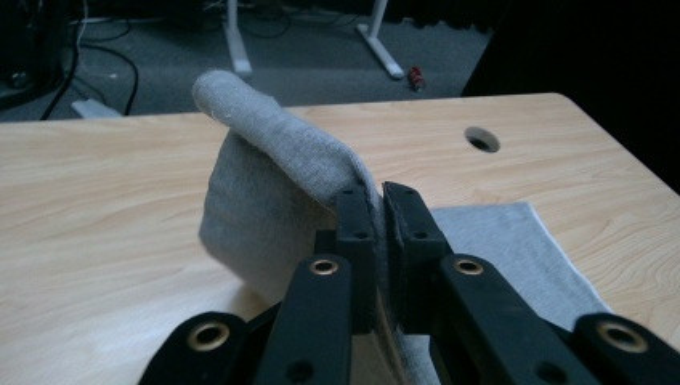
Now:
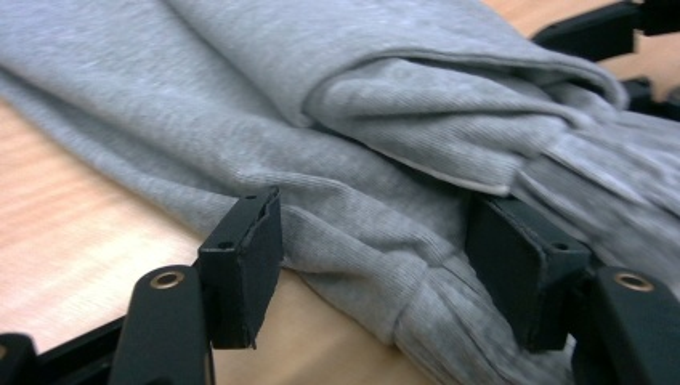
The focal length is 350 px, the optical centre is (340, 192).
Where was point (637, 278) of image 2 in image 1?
on the gripper
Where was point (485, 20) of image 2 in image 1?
out of view
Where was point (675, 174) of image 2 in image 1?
out of view
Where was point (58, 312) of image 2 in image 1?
out of view
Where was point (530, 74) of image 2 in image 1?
out of view
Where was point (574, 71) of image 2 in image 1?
out of view
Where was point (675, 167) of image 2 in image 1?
out of view
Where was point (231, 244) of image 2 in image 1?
on the gripper
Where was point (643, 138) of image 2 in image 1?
out of view
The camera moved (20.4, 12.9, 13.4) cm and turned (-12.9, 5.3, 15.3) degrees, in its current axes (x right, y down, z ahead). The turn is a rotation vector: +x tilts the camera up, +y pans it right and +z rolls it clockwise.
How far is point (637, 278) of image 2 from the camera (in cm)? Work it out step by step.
Same point in image 1: it moves with the camera, so can't triangulate
Depth: about 6.2 cm
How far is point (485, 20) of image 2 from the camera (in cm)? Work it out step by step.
Same point in image 1: out of view, so can't triangulate
Depth: about 13.5 cm
